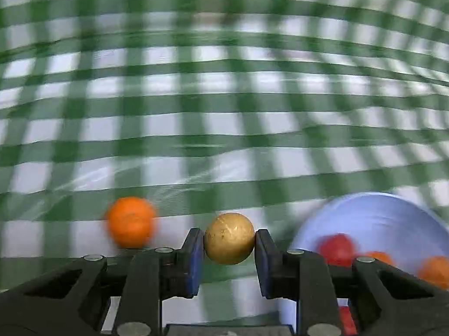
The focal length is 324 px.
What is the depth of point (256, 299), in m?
0.229
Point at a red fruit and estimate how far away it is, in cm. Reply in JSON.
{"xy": [335, 249], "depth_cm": 23.6}
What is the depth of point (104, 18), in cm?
35.2
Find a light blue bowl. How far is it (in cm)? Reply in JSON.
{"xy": [391, 216], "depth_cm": 27.7}
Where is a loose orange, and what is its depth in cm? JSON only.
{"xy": [131, 222], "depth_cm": 22.4}
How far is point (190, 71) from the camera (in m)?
0.364
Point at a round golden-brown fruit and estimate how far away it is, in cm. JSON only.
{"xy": [228, 238], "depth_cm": 14.0}
